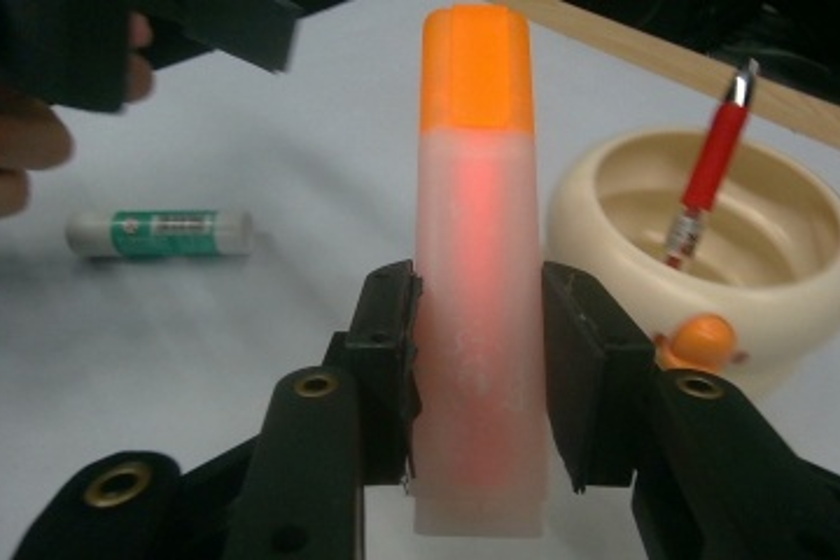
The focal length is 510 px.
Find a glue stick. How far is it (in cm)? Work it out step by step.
Location: (152, 232)
Endpoints: (66, 233), (253, 233)
Size in pixels = 253 - 66 = 187 px
True size ≈ 10.1 cm
Distance = focal length × true size / size in pixels = 510 × 10.1 / 187 = 27.5 cm
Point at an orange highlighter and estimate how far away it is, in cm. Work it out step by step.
Location: (479, 425)
Endpoints: (417, 269), (541, 271)
Size in pixels = √((541 - 417)² + (271 - 269)²) = 124 px
True size ≈ 2.1 cm
Distance = focal length × true size / size in pixels = 510 × 2.1 / 124 = 8.6 cm
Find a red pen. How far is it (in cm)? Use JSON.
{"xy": [733, 110], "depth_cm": 17.9}
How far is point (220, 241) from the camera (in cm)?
27.3
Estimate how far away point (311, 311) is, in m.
0.263
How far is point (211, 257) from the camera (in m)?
0.288
